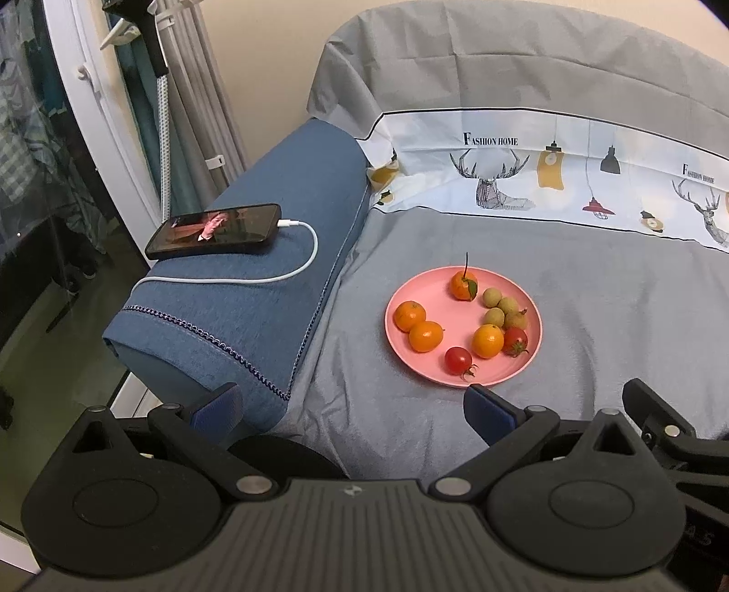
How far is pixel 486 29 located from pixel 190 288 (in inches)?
28.80

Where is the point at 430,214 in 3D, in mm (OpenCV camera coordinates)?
(141, -170, 614)

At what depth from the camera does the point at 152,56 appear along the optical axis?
19.14 inches

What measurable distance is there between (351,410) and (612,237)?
0.560 metres

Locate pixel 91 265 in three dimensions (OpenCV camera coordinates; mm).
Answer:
(-1524, -224, 1507)

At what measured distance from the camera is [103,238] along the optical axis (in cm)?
151.2

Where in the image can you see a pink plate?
(460, 380)

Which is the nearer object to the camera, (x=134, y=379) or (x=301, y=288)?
(x=301, y=288)

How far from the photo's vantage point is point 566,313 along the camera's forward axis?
40.4 centimetres

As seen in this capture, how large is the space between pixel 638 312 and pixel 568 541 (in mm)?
508

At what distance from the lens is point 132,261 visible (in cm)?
104.2

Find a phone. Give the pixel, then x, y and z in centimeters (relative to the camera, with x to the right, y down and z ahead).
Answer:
(214, 230), at (-15.8, -8.3, 35.1)

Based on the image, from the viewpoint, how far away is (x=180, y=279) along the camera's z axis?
306 millimetres

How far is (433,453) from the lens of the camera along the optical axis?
12.38 inches

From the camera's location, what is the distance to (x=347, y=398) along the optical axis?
36.0cm

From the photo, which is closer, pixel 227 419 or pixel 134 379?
pixel 227 419

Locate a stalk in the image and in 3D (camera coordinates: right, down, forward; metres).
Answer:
[465,269], at (0.157, -0.050, 0.465)

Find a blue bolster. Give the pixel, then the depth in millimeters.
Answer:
[237,319], 299 millimeters

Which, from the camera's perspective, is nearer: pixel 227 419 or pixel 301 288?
pixel 227 419

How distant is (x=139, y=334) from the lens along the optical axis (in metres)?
0.265

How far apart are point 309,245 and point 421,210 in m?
0.317
